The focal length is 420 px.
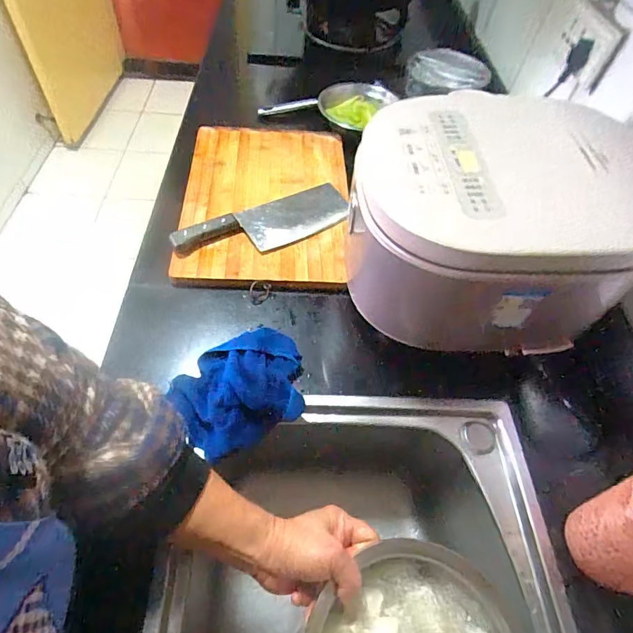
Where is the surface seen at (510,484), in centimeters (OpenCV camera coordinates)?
(21.5, 18.6, 48.2)

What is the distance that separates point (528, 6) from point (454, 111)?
81.1 centimetres

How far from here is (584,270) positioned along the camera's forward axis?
383 millimetres

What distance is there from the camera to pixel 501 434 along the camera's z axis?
497 millimetres

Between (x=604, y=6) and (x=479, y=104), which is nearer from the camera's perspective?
(x=479, y=104)

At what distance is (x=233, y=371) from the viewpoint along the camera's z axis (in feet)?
1.583

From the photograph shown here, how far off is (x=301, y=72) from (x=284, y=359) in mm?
1043

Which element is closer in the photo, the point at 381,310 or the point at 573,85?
the point at 381,310

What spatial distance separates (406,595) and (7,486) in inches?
14.28

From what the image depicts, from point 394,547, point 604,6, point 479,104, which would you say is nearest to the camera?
point 394,547

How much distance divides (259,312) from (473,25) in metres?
1.127

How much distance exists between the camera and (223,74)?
1.169m

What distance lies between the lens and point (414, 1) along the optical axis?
1.150m

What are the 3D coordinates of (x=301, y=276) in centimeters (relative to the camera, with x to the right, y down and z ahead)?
(-2.2, -5.6, 57.8)

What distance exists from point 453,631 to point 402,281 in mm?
364

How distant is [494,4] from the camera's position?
106.8cm

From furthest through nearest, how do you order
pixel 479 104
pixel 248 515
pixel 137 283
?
pixel 137 283 > pixel 479 104 > pixel 248 515

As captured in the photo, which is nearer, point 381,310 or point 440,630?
point 440,630

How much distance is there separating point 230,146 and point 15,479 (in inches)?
26.06

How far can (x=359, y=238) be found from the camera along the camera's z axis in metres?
0.608

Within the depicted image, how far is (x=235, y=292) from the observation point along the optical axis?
562 millimetres

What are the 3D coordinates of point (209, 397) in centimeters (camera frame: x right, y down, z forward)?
(-12.0, 8.9, 45.9)

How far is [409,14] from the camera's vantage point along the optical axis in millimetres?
1190
